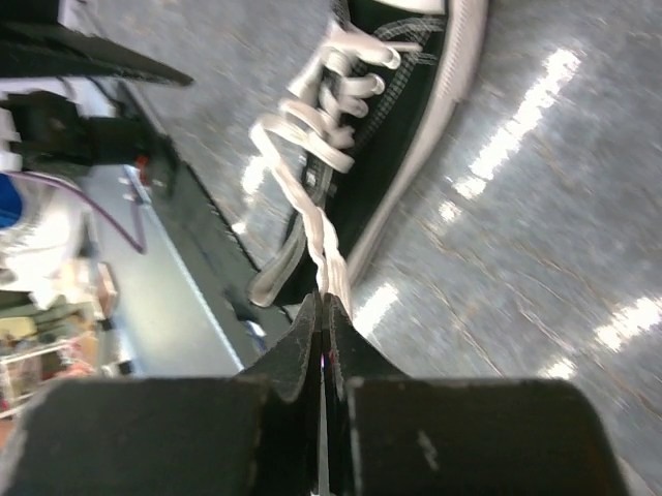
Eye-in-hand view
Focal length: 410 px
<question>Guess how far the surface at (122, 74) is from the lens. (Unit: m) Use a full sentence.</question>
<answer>From the lens, the surface at (122, 74) is about 0.205 meters away.</answer>
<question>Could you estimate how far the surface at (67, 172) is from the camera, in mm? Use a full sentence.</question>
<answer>From where the picture was taken, the surface at (67, 172) is about 468 millimeters away.</answer>
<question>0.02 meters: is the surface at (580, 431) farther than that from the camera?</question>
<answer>yes</answer>
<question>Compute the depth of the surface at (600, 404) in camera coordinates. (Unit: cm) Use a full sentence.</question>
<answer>The depth of the surface at (600, 404) is 19.8 centimeters.</answer>
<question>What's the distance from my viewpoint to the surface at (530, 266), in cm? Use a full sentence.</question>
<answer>From the lens, the surface at (530, 266) is about 21.1 centimeters away.</answer>
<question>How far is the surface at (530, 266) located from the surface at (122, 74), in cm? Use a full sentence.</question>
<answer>The surface at (530, 266) and the surface at (122, 74) are 23.3 centimeters apart.</answer>
